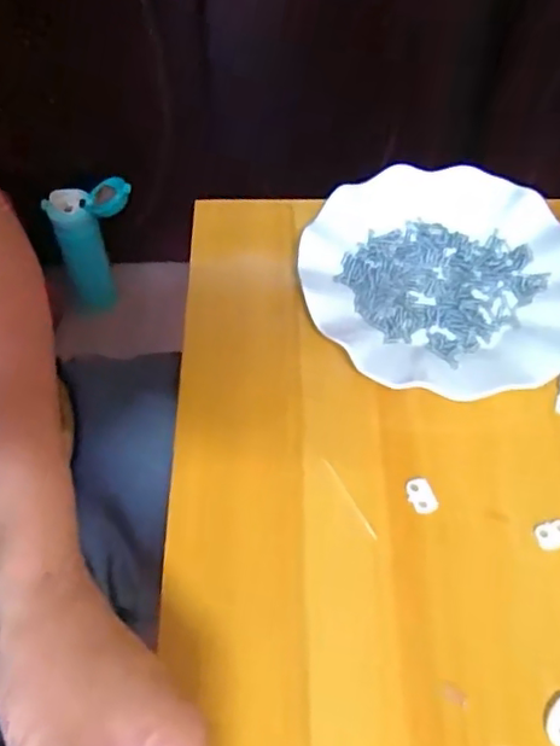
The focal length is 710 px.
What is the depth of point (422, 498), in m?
0.391
